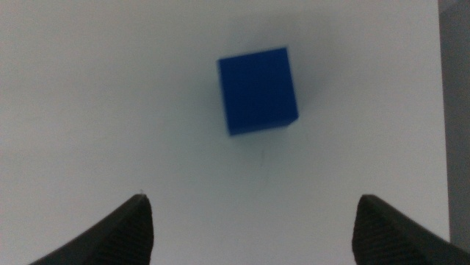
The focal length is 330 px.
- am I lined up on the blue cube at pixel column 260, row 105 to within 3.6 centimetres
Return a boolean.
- True
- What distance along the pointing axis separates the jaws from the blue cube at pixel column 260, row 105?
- Approximately 11.4 centimetres.
